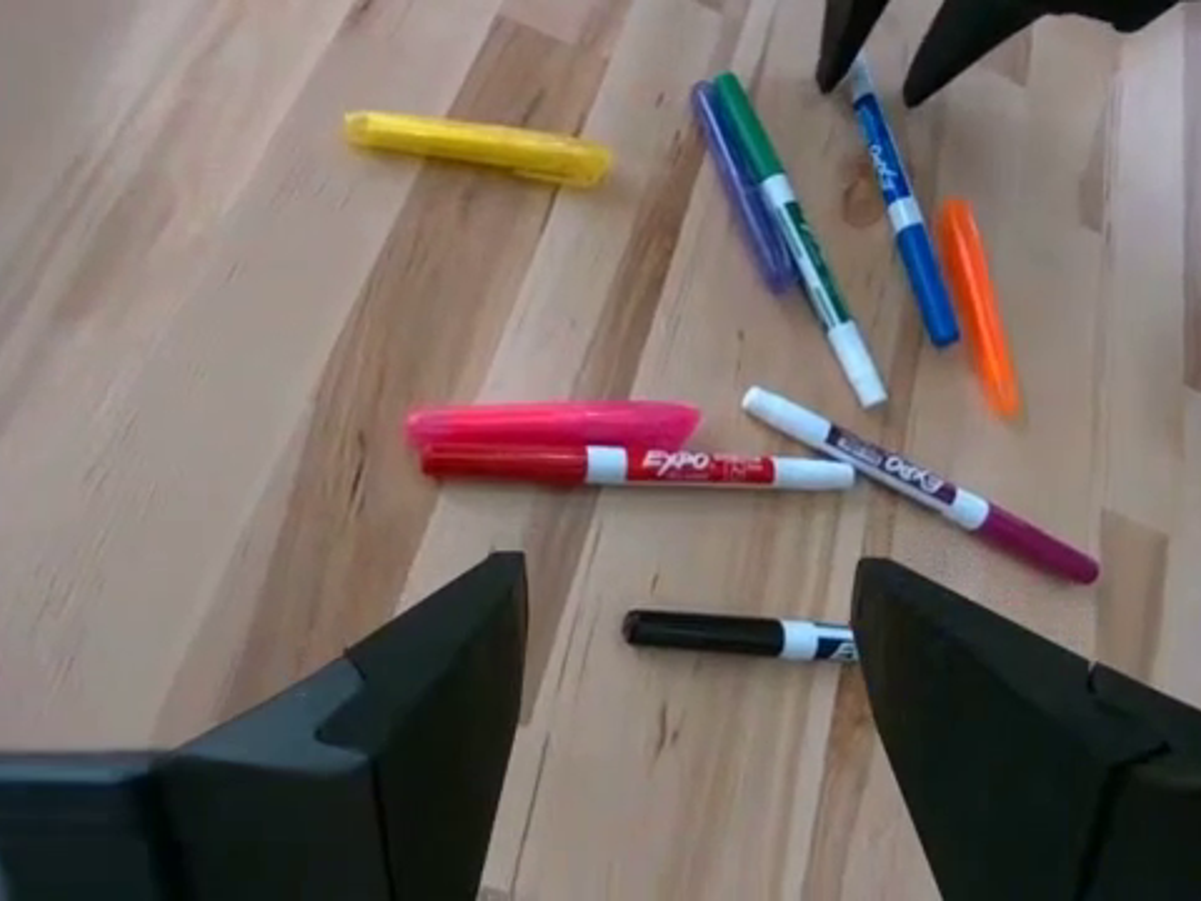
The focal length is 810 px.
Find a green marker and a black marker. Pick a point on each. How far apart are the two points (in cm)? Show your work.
Green marker: pixel (754, 141), depth ≈ 29.2 cm
Black marker: pixel (791, 639), depth ≈ 24.0 cm
Difference in the image plane ≈ 16.8 cm
Depth difference = 29.2 − 24.0 = 5.2 cm
Total distance = √(difference in the image plane² + depth difference²) = √(16.8² + 5.2²) = 17.6 cm
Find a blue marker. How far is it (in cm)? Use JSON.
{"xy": [914, 246], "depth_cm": 30.1}
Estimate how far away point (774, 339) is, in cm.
28.0
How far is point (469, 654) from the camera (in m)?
0.076
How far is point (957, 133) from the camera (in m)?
0.339
